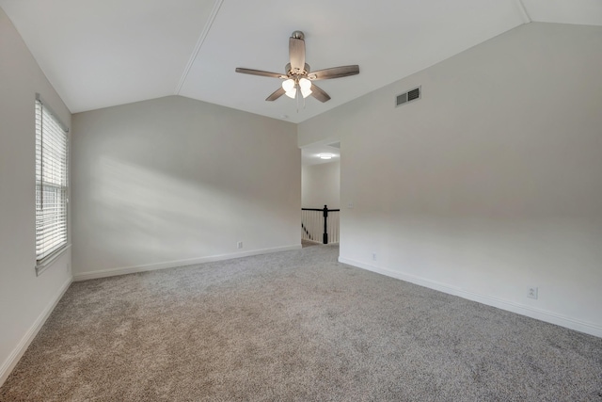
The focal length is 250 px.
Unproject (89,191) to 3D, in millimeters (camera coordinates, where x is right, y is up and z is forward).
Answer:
(-3220, 143, 3785)

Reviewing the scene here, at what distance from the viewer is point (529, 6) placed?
2258mm

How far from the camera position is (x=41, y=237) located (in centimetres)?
254

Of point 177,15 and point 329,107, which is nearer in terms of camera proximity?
point 177,15

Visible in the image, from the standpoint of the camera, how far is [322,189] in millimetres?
9758

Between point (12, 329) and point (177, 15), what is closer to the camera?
point (12, 329)

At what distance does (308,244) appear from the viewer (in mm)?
6543

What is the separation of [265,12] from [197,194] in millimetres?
3226

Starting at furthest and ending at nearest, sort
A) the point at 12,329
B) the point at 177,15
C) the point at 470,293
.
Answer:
the point at 470,293 → the point at 177,15 → the point at 12,329

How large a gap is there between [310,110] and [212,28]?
262 cm

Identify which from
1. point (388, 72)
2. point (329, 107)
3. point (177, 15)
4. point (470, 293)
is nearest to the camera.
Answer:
point (177, 15)

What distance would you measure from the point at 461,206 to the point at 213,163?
415 cm

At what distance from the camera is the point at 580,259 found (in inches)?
89.3

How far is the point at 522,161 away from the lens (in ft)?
8.45

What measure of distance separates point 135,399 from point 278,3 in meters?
3.26

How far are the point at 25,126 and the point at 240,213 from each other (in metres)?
3.32

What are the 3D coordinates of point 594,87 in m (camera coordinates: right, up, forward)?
(2.59, 1.01, 2.20)

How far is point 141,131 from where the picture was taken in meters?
4.15

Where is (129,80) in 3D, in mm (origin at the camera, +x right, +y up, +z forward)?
(-2283, 1601, 3301)

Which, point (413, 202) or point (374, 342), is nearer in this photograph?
point (374, 342)

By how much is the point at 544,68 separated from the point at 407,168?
1.67 metres

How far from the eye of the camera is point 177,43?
9.29 feet

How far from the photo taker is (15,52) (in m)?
1.89
